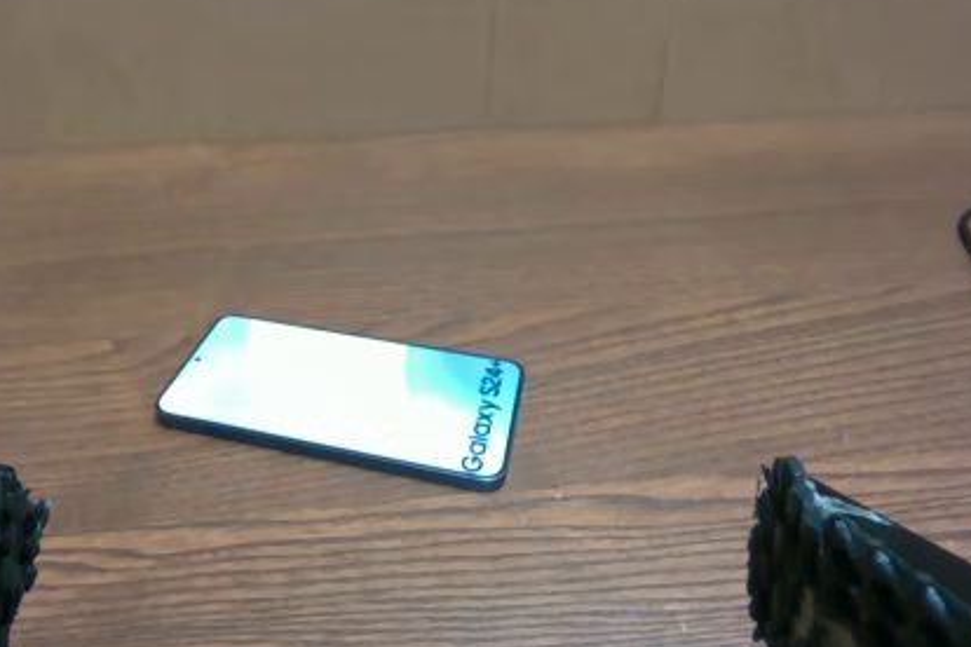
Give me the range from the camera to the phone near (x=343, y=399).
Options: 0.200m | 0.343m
0.343m
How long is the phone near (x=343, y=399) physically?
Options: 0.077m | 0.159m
0.159m
